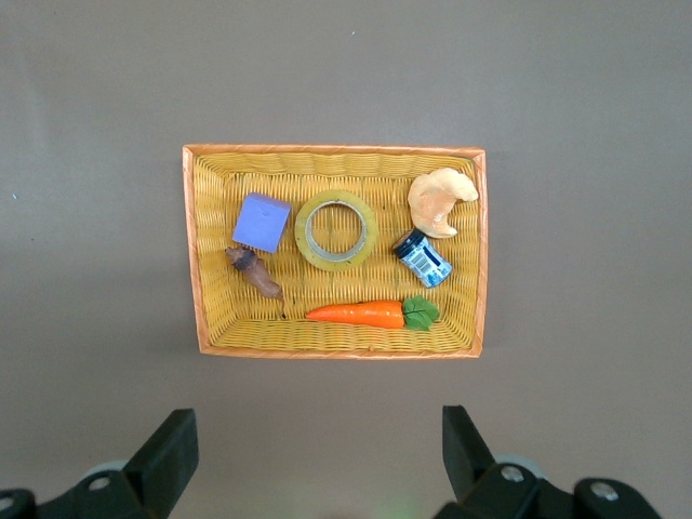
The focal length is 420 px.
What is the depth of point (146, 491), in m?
0.113
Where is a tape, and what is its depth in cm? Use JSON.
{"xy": [325, 260], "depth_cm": 58.3}
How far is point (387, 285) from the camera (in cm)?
62.4
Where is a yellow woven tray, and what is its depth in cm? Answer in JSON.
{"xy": [241, 323], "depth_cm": 62.0}
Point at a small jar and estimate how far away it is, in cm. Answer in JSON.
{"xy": [414, 249], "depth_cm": 57.8}
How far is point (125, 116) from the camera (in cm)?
59.4
